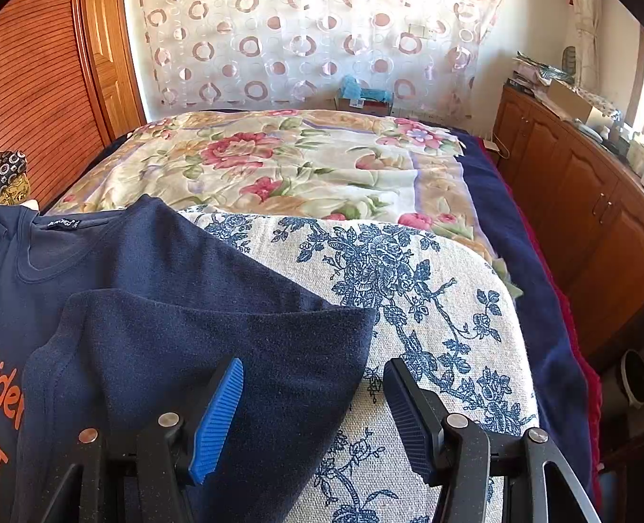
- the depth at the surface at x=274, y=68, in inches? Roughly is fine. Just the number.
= 58
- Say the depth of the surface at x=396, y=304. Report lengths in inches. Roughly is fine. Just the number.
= 5
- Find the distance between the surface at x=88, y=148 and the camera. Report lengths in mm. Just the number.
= 812
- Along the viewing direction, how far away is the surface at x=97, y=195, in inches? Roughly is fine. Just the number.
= 25
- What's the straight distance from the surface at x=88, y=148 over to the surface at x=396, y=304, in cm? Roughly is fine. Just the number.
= 126
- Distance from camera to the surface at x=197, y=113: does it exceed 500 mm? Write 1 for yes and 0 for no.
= 1
